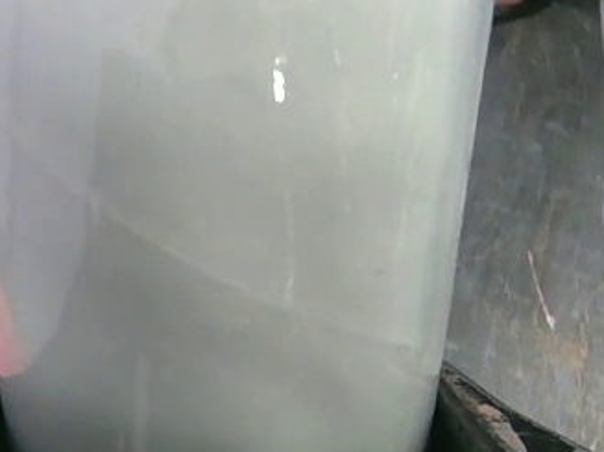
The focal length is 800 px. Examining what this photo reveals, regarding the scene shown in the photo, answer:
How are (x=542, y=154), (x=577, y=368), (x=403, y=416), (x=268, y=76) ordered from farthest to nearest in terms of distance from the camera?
(x=542, y=154), (x=577, y=368), (x=403, y=416), (x=268, y=76)

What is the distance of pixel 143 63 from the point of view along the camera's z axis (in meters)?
0.073

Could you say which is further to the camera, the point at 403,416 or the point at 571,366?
the point at 571,366

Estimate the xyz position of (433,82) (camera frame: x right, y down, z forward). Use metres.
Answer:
(0.013, -0.015, 0.083)

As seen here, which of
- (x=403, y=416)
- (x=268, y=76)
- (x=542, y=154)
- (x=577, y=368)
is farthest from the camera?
(x=542, y=154)

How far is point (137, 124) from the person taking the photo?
7.5 centimetres

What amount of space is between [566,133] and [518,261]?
0.063m

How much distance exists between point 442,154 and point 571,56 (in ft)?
1.025

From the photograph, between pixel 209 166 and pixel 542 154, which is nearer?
pixel 209 166

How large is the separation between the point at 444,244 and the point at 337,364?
2.0cm

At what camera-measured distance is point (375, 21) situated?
2.98 inches

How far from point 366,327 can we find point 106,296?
2.9 cm

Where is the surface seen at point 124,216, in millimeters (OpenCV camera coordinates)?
(-18, -1, 79)

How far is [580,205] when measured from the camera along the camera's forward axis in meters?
0.356

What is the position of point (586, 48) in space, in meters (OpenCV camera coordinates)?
(0.127, -0.080, 0.376)

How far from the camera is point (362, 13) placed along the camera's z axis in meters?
0.075

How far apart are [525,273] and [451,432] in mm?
250

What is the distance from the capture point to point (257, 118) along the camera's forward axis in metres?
0.075

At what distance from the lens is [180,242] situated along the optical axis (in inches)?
3.14

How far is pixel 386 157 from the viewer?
8.2 cm

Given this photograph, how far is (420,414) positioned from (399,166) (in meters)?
0.038

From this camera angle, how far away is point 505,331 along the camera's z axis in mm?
341
